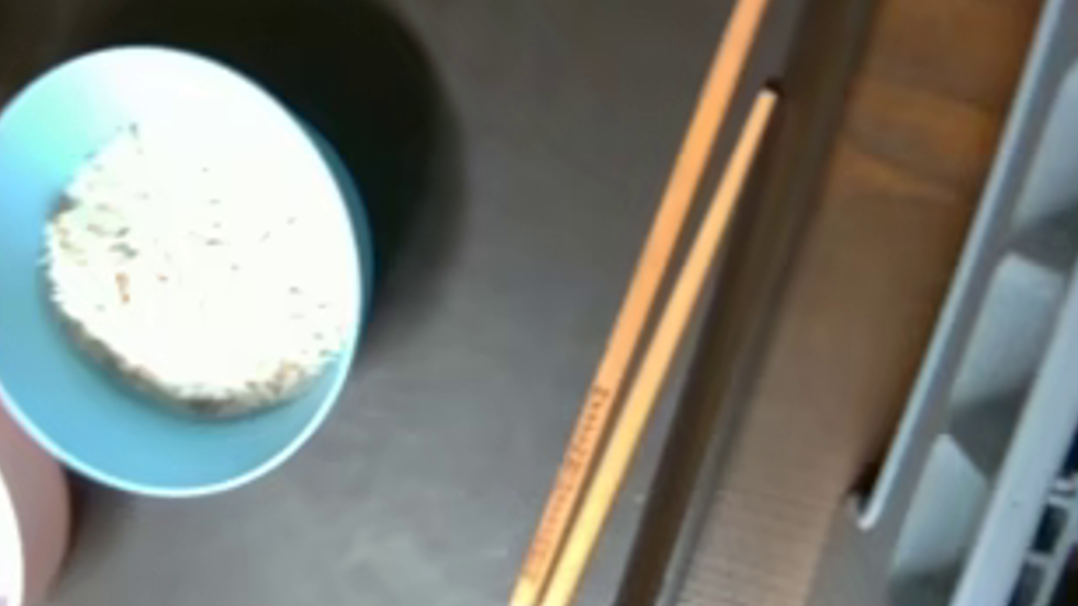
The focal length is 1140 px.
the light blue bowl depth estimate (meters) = 0.332
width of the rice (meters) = 0.096
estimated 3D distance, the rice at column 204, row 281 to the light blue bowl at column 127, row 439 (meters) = 0.051
